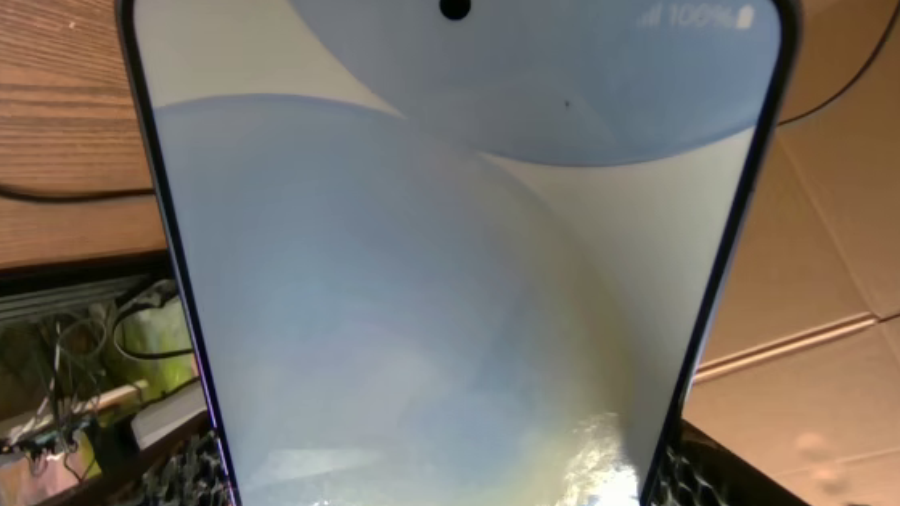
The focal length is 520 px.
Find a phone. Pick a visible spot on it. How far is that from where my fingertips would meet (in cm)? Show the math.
Where the fingertips would meet: at (444, 439), depth: about 9.5 cm
Phone: at (449, 286), depth: about 7.2 cm
Forward = object depth - fingertip depth = 7.2 - 9.5 = -2.3 cm
Right of the fingertips: about 0.1 cm
Down from the fingertips: about -2.9 cm
Straight-line distance = sqrt(forward^2 + right^2 + down^2) = sqrt((-2.3)^2 + 0.1^2 + (-2.9)^2) = 3.7 cm
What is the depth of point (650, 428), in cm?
8.3
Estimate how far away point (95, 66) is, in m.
0.205
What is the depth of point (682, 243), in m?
0.068
